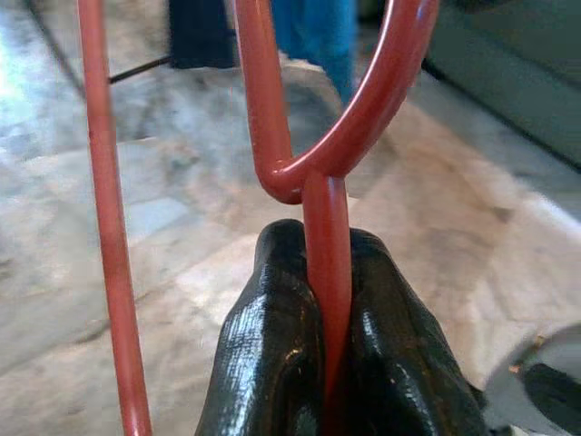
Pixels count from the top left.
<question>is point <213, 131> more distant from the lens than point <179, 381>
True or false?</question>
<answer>True.</answer>
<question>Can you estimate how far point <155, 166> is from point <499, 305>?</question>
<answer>881 millimeters.</answer>
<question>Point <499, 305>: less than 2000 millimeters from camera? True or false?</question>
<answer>True.</answer>
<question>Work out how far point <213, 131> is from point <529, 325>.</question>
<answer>898 millimeters.</answer>
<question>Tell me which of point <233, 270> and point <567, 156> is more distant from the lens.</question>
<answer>Point <567, 156>.</answer>
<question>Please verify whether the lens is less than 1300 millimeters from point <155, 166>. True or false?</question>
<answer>True.</answer>
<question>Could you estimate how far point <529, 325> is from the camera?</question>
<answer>784 millimeters.</answer>
